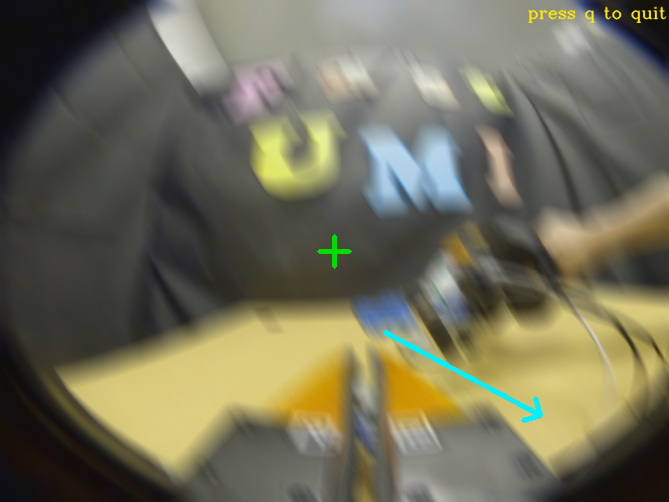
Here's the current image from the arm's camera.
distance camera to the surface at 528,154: 0.768 m
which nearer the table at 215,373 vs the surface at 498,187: the table at 215,373
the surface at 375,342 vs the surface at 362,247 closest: the surface at 375,342
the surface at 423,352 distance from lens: 0.351 m
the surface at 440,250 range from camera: 0.799 m
